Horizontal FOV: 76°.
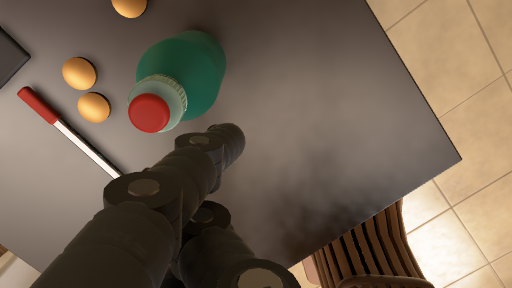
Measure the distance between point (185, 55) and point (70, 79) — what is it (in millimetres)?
217

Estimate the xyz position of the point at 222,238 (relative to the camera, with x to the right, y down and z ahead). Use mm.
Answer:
(-10, 28, 96)

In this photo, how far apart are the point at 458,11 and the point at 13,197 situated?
1.36 metres

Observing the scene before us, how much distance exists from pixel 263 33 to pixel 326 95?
0.374 ft

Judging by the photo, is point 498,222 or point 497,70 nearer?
point 497,70

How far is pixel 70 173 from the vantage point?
46.1 cm

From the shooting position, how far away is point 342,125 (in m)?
0.45

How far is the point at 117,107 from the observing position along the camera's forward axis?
0.43 meters

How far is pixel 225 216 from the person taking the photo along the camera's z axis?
0.348 feet

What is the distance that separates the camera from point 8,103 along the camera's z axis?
420 mm

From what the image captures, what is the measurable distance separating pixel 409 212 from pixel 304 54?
4.248ft

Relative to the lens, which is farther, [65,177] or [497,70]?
[497,70]

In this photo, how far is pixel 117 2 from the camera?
0.37m

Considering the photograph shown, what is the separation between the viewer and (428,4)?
1.13 m

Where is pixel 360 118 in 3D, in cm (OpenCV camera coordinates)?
(14.2, -3.5, 44.2)

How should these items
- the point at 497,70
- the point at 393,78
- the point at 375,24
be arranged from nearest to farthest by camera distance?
1. the point at 375,24
2. the point at 393,78
3. the point at 497,70

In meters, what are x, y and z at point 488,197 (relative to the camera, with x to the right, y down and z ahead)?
(1.028, 0.237, 1.442)

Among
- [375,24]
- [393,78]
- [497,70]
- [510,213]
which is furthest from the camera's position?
[510,213]

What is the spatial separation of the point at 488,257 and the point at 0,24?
6.495 ft

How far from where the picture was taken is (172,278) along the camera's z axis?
111mm

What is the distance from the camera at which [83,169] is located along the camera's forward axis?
0.46m

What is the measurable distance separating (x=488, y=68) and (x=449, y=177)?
463 mm

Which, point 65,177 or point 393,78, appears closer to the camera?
point 393,78
